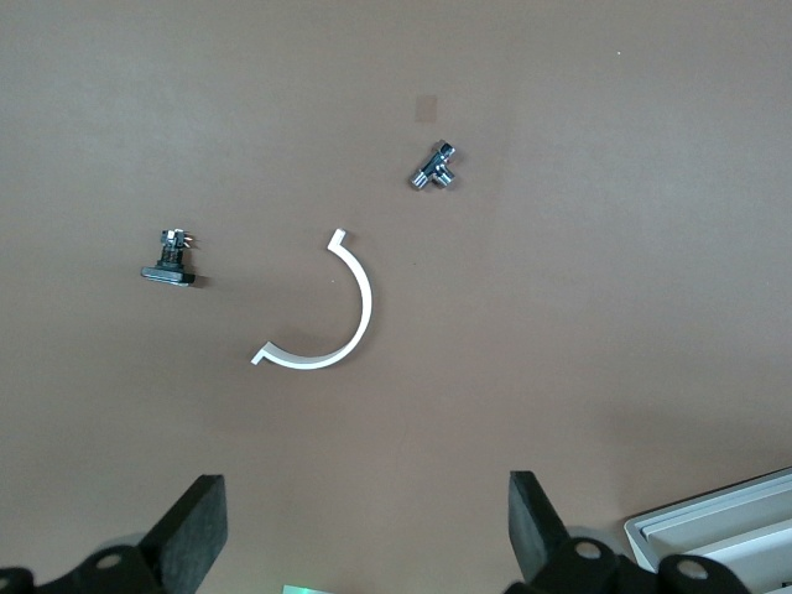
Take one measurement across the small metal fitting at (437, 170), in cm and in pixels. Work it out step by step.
Physical size ~ 3.5 cm
Endpoints: (427, 162), (451, 181)
Apparent size = sqrt((451 - 427)**2 + (181 - 162)**2) = 31 px
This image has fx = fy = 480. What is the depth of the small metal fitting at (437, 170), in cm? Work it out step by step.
Depth = focal length * physical size / apparent size = 480 * 3.5 / 31 = 54.2 cm
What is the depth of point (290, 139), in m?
0.552
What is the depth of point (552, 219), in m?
0.550
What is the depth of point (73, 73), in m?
0.553
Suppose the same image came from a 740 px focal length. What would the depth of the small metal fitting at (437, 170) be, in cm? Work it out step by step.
Depth = focal length * physical size / apparent size = 740 * 3.5 / 31 = 83.5 cm
